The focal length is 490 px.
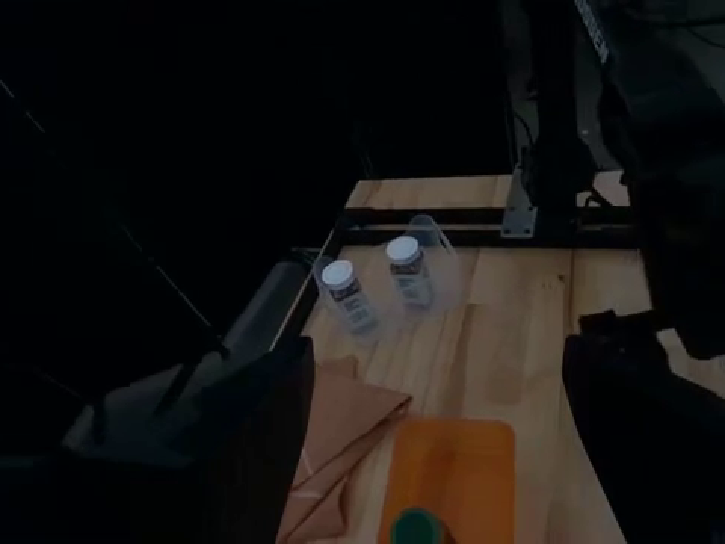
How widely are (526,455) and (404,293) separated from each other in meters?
0.279

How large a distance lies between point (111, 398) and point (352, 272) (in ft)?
5.673

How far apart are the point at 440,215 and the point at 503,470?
455mm

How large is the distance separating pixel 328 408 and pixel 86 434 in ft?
5.525

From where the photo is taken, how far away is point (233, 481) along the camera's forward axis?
0.068m

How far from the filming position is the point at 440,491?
0.530 m

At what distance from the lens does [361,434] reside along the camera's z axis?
1.963ft

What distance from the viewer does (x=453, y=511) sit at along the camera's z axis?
512 mm

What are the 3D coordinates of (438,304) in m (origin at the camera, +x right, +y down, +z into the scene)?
(0.114, 0.048, 0.720)

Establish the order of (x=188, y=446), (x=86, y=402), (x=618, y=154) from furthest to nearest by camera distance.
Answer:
1. (x=86, y=402)
2. (x=618, y=154)
3. (x=188, y=446)

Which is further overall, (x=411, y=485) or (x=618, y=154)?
(x=411, y=485)

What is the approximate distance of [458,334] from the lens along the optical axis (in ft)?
2.198

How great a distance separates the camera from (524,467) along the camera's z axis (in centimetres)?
52.0

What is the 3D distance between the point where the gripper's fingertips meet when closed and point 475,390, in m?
0.527

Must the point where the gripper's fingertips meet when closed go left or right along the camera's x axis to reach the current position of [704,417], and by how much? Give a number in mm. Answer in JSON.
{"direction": "right", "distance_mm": 29}

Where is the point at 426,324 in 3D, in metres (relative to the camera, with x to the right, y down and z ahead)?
(0.093, 0.075, 0.700)

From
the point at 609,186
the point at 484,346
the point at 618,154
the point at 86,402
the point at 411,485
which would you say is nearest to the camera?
the point at 618,154

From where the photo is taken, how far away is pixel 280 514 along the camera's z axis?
8.6 cm

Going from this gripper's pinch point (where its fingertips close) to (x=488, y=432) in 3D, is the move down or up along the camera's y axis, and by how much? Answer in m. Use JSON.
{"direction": "down", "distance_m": 0.152}

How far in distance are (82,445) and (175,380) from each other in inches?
15.55

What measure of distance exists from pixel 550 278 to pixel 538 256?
0.165 ft

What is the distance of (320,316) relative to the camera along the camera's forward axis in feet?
2.570

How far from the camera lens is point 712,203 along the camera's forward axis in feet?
0.917

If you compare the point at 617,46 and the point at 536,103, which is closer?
the point at 617,46

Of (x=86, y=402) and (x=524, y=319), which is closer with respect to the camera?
(x=524, y=319)

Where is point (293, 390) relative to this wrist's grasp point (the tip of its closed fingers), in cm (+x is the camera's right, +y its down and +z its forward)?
(-3.1, 0.1, -1.8)

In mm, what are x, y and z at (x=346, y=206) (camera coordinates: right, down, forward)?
(-29, -128, 963)
